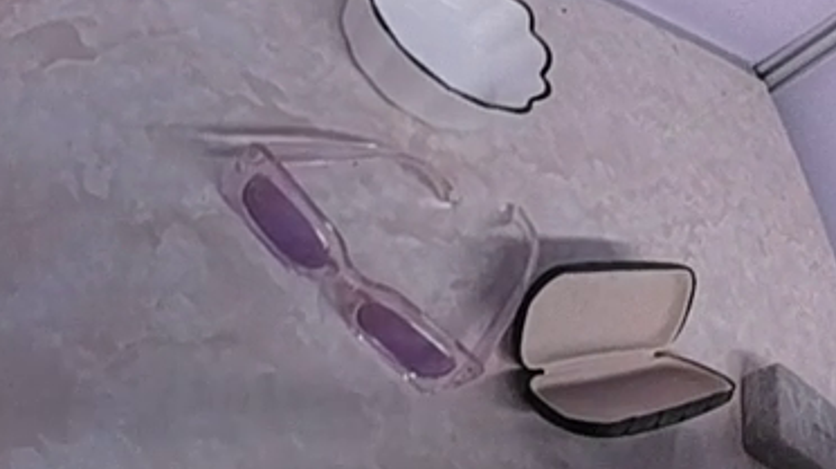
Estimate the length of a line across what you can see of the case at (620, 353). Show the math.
Actual size ≈ 9.3 cm
Edges: (600, 263), (639, 432)
Apparent size = √((639 − 600)² + (432 − 263)²) = 173 px
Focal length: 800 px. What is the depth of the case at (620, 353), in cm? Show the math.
Distance = focal length × actual size ÷ apparent size = 800 × 9.3 ÷ 173 = 43.0 cm
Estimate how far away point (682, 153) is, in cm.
61.9
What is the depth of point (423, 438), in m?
0.375
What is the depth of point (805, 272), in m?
0.676
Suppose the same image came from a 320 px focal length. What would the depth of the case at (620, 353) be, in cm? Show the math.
Distance = focal length × actual size ÷ apparent size = 320 × 9.3 ÷ 173 = 17.2 cm
